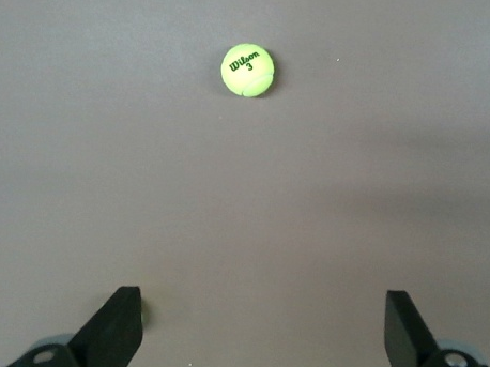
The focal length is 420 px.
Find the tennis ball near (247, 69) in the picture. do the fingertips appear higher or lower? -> lower
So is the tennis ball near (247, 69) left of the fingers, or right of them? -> left
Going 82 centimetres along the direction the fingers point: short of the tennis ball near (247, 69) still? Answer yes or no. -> no
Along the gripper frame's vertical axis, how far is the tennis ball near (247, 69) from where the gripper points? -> up by 14.0 centimetres
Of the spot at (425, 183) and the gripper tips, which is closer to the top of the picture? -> the spot at (425, 183)
